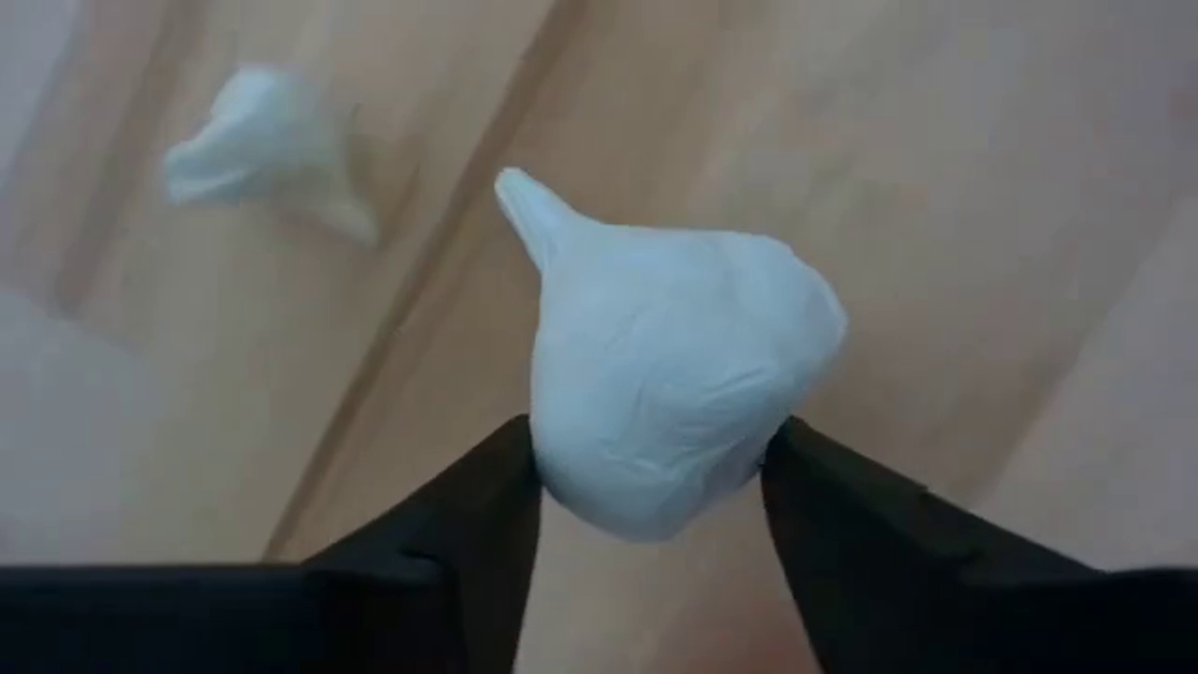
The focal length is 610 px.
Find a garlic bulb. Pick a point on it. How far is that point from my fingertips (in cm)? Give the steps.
Where the fingertips would meet: pixel (659, 448), depth ≈ 11.0 cm
Garlic bulb: pixel (693, 328), depth ≈ 8.7 cm
Ahead = object depth − fingertip depth = 8.7 − 11.0 = -2.3 cm
Right of the fingertips ≈ 0.3 cm
Down from the fingertips ≈ -2.1 cm
Total distance = √(ahead² + right² + down²) = √((-2.3)² + 0.3² + (-2.1)²) = 3.1 cm
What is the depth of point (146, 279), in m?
0.137
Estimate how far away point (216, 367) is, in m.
0.139
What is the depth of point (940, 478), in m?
0.140
